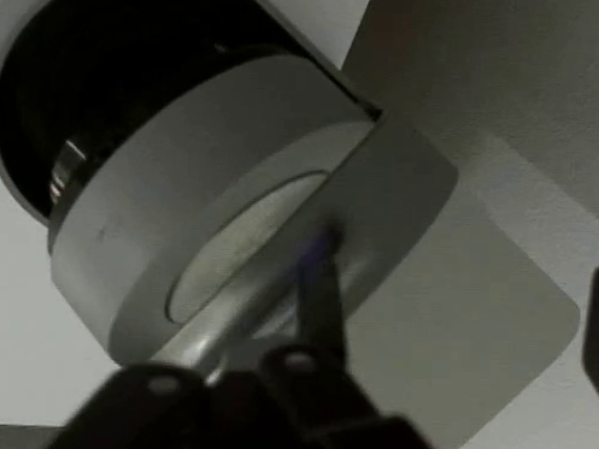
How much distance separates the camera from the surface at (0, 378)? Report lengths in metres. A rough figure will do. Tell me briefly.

The surface at (0, 378) lies at roughly 0.69 m from the camera.

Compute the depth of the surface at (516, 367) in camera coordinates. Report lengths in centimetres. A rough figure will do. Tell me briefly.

The z-distance from the camera to the surface at (516, 367) is 40 cm.

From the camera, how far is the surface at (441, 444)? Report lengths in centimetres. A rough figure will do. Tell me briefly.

From the viewpoint of this photo, the surface at (441, 444) is 41 cm away.

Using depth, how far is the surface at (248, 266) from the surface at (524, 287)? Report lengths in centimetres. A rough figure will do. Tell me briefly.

From the surface at (248, 266) to the surface at (524, 287) it is 20 cm.

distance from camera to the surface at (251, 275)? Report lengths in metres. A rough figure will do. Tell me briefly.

Looking through the camera, the surface at (251, 275) is about 0.20 m away.

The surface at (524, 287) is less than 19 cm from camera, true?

No

